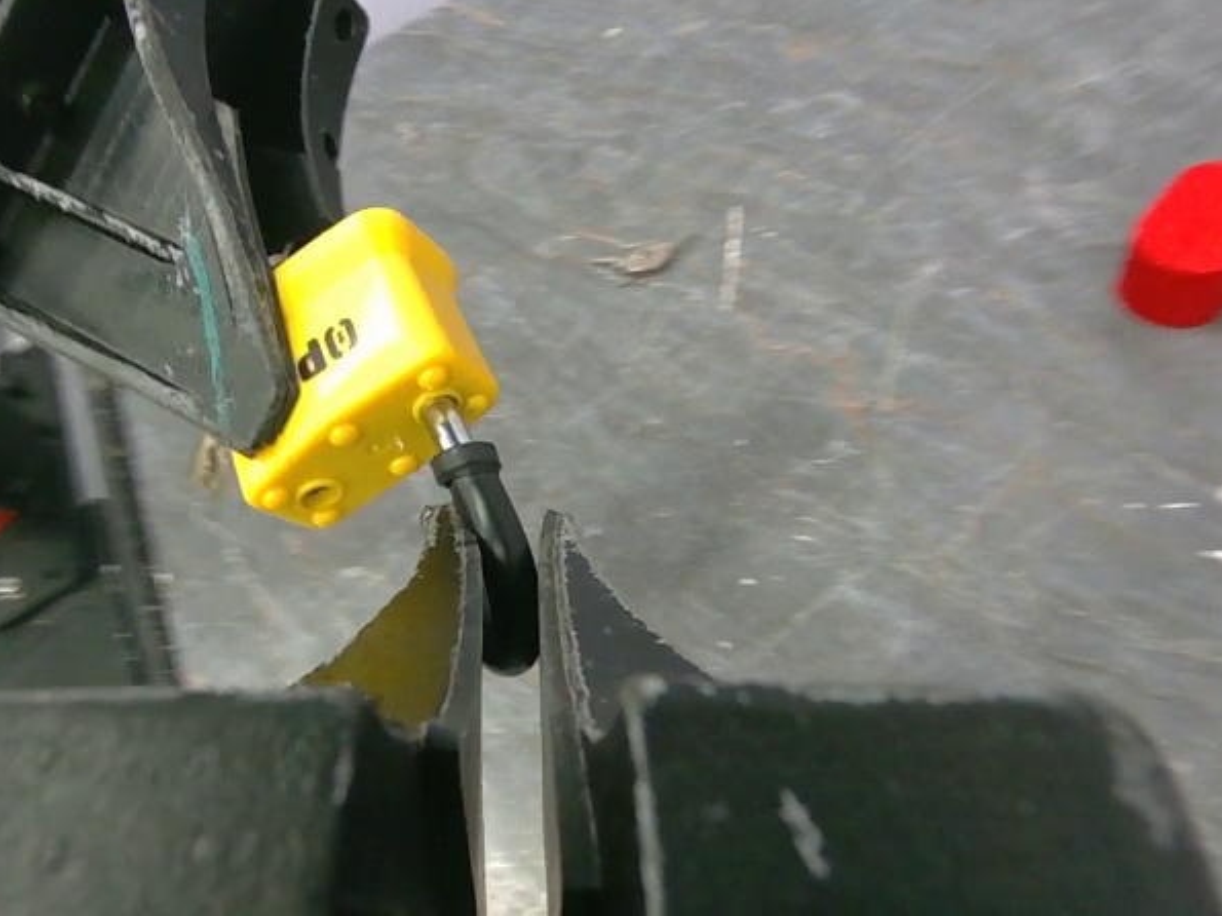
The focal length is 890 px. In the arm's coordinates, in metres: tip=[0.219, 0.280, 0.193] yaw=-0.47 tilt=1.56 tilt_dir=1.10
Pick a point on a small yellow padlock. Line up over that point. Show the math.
Small yellow padlock: pixel (383, 346)
Going straight down, the gripper lands at: (520, 528)
Error right in the picture ≈ -0.014 m
Error up in the picture ≈ 0.018 m
Picture right, in the arm's axes = (cos(yaw), sin(yaw)) = (cos(-0.47), sin(-0.47)) = (0.892, -0.453)
Picture up, in the arm's axes = (-sin(yaw), cos(yaw)) = (0.453, 0.892)
Move = error right × picture right + error up × picture up = -0.014 × (0.892, -0.453) + 0.018 × (0.453, 0.892) = (-0.004, 0.022) m
Goal = tip + move = (0.219, 0.280) + (-0.004, 0.022) = (0.215, 0.302) m
Distance to move = √((-0.004)² + 0.022²) = 0.022 m
Lined up already (within 0.02 m)? 0.022 ≥ 0.02, so no
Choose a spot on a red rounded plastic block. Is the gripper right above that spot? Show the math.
Red rounded plastic block: pixel (1212, 229)
Going straight down, the gripper lands at: (520, 528)
Error right in the picture ≈ 0.221 m
Error up in the picture ≈ 0.179 m
Picture right, in the arm's axes = (cos(yaw), sin(yaw)) = (cos(-0.47), sin(-0.47)) = (0.892, -0.453)
Picture up, in the arm's axes = (-sin(yaw), cos(yaw)) = (0.453, 0.892)
Move = error right × picture right + error up × picture up = 0.221 × (0.892, -0.453) + 0.179 × (0.453, 0.892) = (0.278, 0.060) m
Goal = tip + move = (0.219, 0.280) + (0.278, 0.060) = (0.497, 0.340) m
Distance to move = √(0.278² + 0.060²) = 0.284 m
Lined up (within 0.02 m)? 0.284 ≥ 0.02, so no
